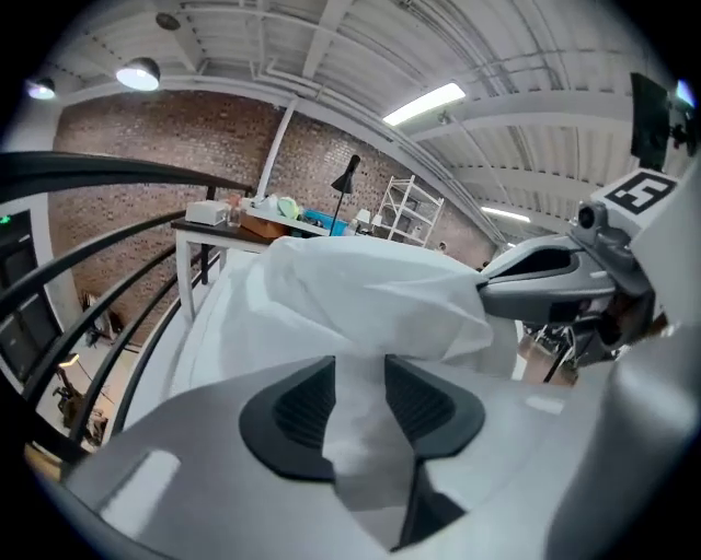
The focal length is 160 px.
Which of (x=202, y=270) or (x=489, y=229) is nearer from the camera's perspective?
(x=202, y=270)

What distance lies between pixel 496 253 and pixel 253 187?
789.1 centimetres

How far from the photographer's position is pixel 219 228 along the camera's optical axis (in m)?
0.582

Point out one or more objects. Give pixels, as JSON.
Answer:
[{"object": "pillowcase", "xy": [362, 296]}]

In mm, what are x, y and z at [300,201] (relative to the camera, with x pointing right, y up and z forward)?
(-904, 1239, 2555)

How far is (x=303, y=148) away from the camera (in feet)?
7.248

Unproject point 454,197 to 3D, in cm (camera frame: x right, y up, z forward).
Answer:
(259.3, 206.9, 374.5)

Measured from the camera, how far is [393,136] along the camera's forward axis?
2.275 metres

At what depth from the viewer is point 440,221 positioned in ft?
12.900

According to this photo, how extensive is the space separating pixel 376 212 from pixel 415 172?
1284 millimetres

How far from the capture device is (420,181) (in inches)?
127.61

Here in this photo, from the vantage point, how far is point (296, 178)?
93.62 inches

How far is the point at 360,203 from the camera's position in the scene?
2.979 meters

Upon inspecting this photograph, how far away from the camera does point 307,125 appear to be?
205.5 cm

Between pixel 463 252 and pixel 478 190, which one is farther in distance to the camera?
pixel 463 252

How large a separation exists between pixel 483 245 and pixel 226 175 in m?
7.514

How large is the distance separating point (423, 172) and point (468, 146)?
1118 mm

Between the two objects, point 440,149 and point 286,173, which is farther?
point 440,149
